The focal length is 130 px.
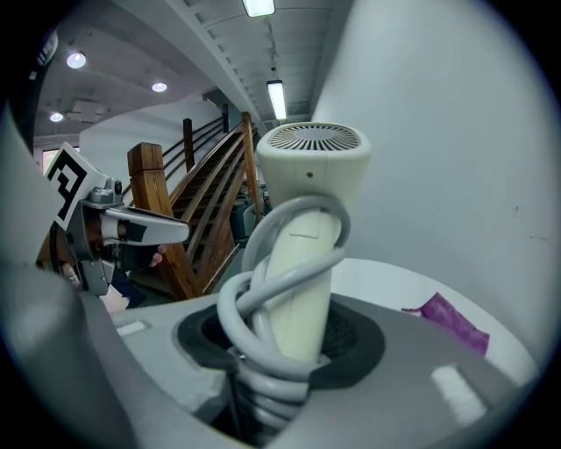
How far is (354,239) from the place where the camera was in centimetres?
102.1

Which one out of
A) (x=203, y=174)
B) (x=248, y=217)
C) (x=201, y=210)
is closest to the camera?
(x=201, y=210)

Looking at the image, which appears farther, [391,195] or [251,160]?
[251,160]

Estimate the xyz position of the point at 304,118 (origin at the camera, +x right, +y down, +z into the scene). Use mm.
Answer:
(585, -2623, 2792)

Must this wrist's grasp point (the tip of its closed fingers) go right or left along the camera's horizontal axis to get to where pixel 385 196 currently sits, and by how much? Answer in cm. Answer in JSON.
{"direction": "right", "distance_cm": 57.2}

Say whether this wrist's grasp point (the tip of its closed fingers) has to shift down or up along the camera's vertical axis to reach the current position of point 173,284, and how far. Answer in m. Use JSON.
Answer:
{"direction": "down", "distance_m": 0.391}

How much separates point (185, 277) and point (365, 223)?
4.448 feet

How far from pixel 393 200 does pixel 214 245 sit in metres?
1.71

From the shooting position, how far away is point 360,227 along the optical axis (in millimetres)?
915

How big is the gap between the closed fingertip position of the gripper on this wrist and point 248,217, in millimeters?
2209

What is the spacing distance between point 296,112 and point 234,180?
2.51 m

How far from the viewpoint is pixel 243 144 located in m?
2.33

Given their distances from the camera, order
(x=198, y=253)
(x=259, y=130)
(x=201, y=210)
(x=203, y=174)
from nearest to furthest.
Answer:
(x=198, y=253)
(x=201, y=210)
(x=203, y=174)
(x=259, y=130)

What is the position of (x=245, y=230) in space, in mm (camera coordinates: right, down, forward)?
(-604, 125, 2194)

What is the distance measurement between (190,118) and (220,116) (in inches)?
79.09

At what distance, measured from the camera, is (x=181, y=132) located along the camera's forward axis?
2.38m

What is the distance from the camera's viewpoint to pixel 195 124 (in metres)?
2.83

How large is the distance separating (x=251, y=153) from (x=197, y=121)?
2.43 m

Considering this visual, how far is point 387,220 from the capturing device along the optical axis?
0.60 metres

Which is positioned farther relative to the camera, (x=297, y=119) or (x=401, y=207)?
(x=297, y=119)

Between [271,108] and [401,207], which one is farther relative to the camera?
[271,108]

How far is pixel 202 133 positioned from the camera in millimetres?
3137

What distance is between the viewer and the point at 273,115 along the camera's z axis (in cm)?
296.4

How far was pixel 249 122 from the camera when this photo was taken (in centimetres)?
233.5

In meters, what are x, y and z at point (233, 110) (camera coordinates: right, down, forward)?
(-2.029, -4.795, 4.406)

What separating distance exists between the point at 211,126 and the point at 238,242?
13.744ft

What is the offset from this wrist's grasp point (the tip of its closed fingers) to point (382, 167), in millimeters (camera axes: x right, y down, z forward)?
(568, -358, 488)
